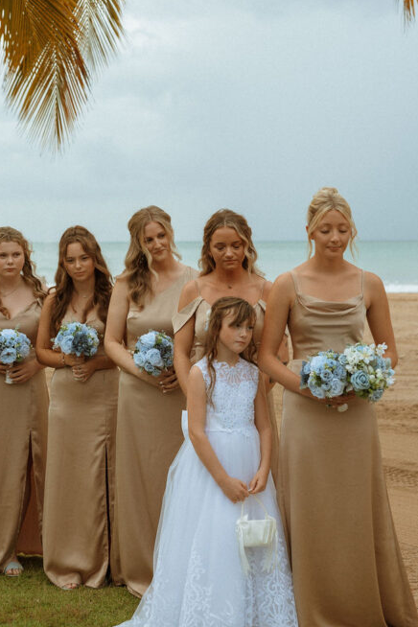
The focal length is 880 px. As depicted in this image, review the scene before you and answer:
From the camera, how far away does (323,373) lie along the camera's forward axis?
4719 millimetres

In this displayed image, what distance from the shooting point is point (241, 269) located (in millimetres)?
5499

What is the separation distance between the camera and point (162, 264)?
6001 mm

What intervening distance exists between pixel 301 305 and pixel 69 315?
2041 millimetres

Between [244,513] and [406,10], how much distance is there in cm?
720

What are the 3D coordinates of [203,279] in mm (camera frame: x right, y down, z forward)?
(-33, -214, 5498)

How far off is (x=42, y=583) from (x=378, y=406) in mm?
8077

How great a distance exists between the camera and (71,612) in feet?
18.8

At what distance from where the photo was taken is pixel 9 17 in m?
5.51

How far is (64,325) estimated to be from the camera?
20.1 ft

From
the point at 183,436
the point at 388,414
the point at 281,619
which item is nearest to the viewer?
the point at 281,619

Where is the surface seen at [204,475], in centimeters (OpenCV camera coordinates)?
(-3, 89, 498)

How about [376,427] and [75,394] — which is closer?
[376,427]

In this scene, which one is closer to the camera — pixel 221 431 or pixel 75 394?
pixel 221 431

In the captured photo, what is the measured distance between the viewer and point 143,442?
19.6 feet

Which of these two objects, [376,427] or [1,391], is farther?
[1,391]

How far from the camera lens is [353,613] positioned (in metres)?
5.13

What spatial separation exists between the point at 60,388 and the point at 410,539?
10.0ft

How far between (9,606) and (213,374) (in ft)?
7.14

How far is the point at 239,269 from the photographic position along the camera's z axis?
5480 mm

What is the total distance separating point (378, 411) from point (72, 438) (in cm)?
744

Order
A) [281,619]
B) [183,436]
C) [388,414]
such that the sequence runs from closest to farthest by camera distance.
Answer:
[281,619], [183,436], [388,414]

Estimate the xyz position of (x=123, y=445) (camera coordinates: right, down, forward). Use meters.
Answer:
(-0.58, 0.89, 6.04)
